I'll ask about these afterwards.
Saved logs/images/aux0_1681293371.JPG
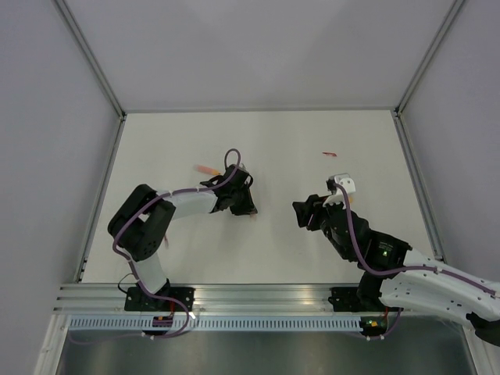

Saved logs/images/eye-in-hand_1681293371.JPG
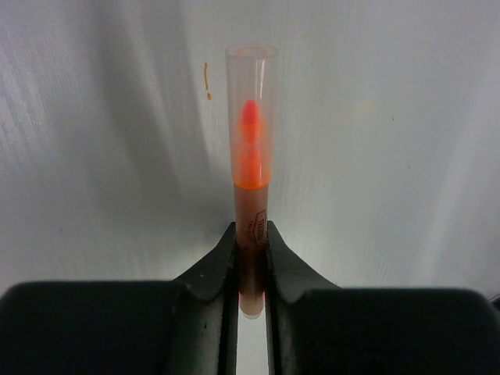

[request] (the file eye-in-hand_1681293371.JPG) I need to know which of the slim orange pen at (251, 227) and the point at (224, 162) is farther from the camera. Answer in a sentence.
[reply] Between the slim orange pen at (251, 227) and the point at (224, 162), the more distant from the lens is the point at (224, 162).
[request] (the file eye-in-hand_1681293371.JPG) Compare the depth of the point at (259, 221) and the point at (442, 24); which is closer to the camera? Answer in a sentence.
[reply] Comparing how far the point at (259, 221) and the point at (442, 24) are from the camera, the nearer is the point at (259, 221).
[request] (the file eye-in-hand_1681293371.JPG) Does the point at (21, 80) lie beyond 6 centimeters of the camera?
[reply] Yep.
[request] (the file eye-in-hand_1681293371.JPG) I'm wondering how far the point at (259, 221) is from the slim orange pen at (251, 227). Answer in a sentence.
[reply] The point at (259, 221) lies at a distance from the slim orange pen at (251, 227) of about 0.4 centimeters.
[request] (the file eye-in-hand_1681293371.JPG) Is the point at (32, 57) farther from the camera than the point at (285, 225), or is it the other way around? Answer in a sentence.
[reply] For the point at (32, 57) versus the point at (285, 225), the deeper object is the point at (285, 225).
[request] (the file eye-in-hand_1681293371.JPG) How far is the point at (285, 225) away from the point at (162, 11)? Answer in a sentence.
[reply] The distance separating the point at (285, 225) and the point at (162, 11) is roughly 11.4 centimeters.
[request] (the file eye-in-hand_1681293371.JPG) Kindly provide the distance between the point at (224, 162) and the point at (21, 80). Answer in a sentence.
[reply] The distance of the point at (224, 162) from the point at (21, 80) is about 7.4 centimeters.
